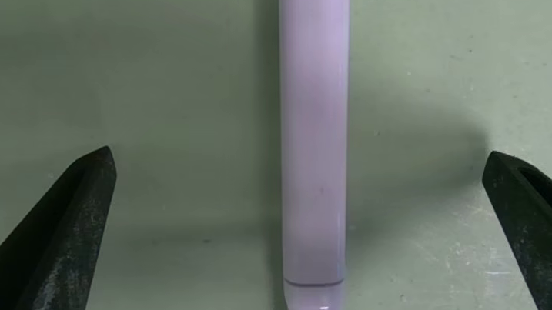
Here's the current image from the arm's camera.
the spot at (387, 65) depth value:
13 centimeters
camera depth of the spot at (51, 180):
13 centimeters
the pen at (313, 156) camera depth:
12 centimeters
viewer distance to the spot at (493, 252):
14 centimeters
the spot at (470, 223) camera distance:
14 centimeters
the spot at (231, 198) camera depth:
13 centimeters
